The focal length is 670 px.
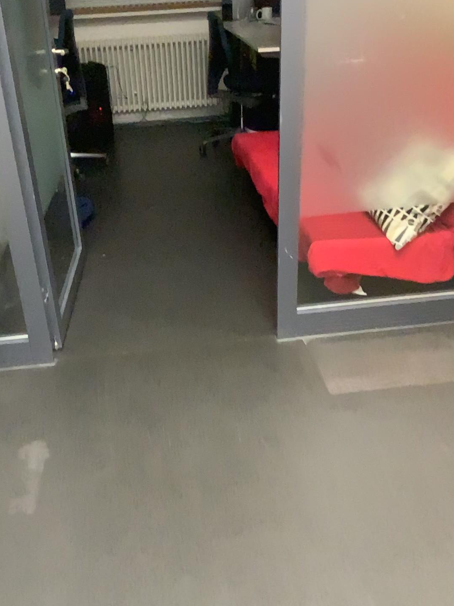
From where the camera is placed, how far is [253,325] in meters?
2.85

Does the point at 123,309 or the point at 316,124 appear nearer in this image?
the point at 316,124

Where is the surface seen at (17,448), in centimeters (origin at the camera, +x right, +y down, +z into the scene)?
(-68, 48, 218)

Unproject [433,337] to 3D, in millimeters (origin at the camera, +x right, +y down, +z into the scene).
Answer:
(822, 138, 2702)

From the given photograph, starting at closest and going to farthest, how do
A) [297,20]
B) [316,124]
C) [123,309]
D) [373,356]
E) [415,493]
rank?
[415,493] < [297,20] < [316,124] < [373,356] < [123,309]

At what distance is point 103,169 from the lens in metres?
4.89

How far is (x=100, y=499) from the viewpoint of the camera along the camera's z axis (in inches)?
77.4

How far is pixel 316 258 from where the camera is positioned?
272cm

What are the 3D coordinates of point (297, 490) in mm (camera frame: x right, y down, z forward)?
(207, 549, 1977)

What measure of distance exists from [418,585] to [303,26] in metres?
1.70

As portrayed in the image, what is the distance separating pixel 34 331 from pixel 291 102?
125cm

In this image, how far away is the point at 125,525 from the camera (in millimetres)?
1879

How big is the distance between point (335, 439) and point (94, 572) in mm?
868

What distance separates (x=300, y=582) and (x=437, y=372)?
3.57 feet

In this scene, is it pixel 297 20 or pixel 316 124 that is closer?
pixel 297 20

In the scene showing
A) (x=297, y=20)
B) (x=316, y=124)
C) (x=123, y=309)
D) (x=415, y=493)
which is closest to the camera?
(x=415, y=493)

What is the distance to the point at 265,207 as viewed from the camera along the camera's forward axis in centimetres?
351

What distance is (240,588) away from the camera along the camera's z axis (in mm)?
1681

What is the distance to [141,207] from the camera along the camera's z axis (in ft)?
13.8

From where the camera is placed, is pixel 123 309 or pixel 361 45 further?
pixel 123 309

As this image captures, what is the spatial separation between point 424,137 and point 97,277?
167 cm

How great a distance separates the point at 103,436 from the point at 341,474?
79 cm

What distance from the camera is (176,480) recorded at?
204 centimetres
